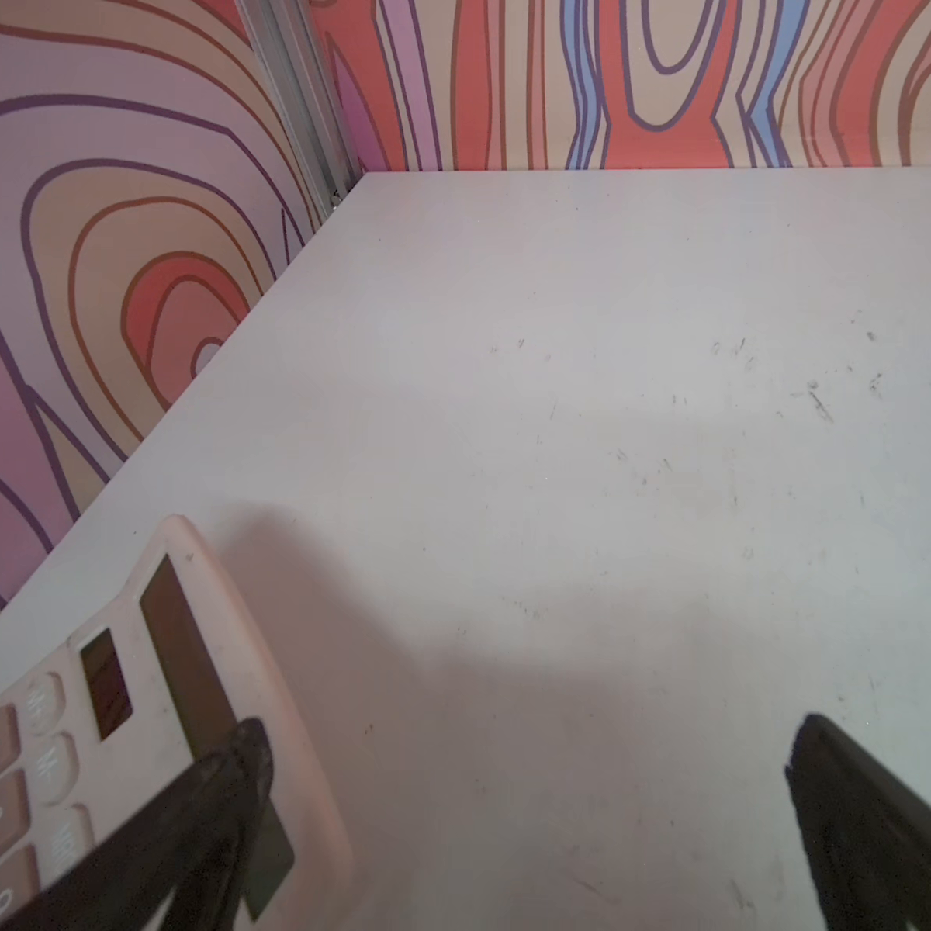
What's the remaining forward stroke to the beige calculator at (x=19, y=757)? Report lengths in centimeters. 3.6 centimeters
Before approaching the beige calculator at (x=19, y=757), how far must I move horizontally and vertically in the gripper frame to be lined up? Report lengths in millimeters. 142 millimeters left and 49 millimeters down
